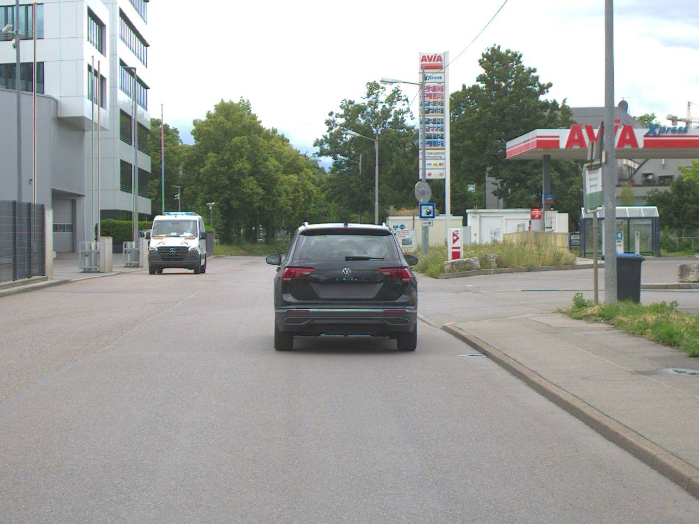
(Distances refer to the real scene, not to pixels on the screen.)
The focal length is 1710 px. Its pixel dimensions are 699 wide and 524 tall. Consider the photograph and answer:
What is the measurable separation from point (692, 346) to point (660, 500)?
1031 cm

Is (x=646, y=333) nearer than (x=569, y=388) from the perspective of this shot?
No

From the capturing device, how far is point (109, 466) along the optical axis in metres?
11.2

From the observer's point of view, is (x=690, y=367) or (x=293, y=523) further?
(x=690, y=367)

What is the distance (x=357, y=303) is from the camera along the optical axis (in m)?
20.3

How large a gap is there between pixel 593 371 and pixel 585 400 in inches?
115

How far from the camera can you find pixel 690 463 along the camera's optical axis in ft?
36.2

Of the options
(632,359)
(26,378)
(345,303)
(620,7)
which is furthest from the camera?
(620,7)

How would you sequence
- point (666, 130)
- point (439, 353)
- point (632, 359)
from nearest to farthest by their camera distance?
1. point (632, 359)
2. point (439, 353)
3. point (666, 130)

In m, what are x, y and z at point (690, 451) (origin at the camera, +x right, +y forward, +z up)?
(2.31, 11.62, -1.28)

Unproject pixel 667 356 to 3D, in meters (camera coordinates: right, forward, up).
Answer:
(3.64, 19.63, -1.07)

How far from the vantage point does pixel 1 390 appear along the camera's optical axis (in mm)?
16261

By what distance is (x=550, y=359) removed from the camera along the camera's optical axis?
1947cm

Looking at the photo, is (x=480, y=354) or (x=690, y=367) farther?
(x=480, y=354)

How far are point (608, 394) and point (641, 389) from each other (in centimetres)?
49

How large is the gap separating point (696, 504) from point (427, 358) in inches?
435

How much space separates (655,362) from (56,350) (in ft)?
25.7

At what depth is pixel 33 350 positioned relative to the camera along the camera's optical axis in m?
22.1

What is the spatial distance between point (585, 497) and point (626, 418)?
3.57 m

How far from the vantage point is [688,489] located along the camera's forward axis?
10376 millimetres

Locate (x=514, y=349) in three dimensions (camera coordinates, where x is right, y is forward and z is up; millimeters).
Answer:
(2056, 21342, -1081)

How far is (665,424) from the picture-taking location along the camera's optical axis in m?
13.1

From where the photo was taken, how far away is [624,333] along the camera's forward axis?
77.3 feet
